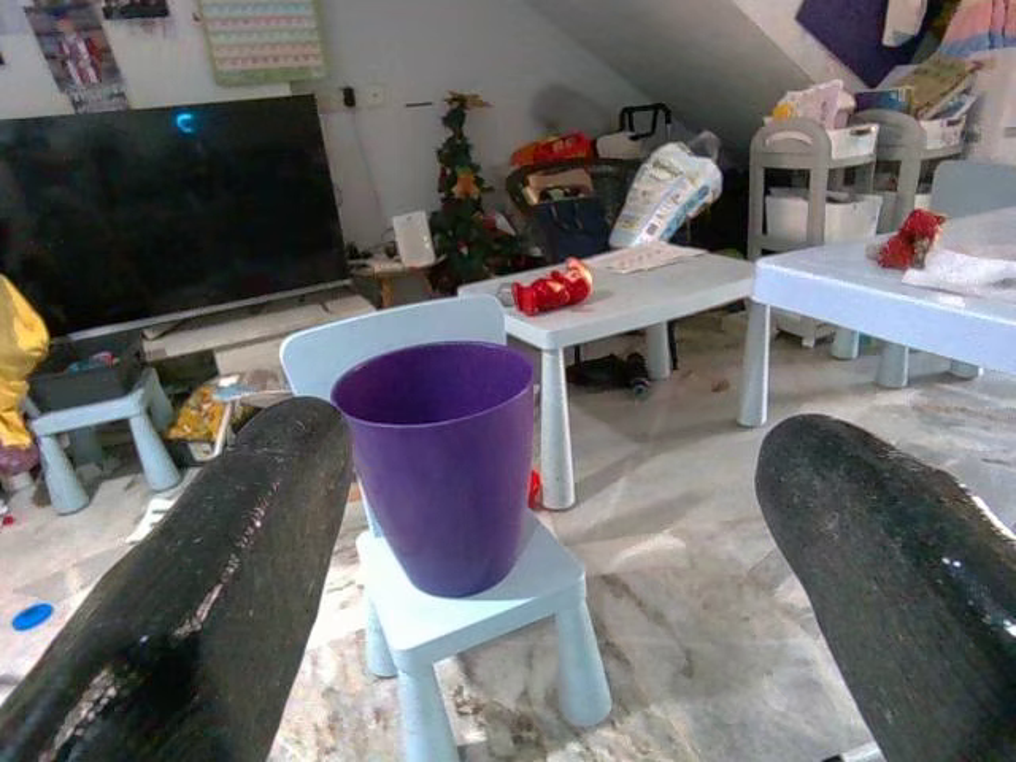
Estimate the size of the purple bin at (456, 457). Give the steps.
Real size ~ 35.6 cm
Endpoints: (419, 347), (498, 580)
Apparent size = sqrt((498 - 419)**2 + (580 - 347)**2) = 246 px
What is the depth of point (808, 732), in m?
0.956
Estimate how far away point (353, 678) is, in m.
1.137
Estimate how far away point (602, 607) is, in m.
1.228
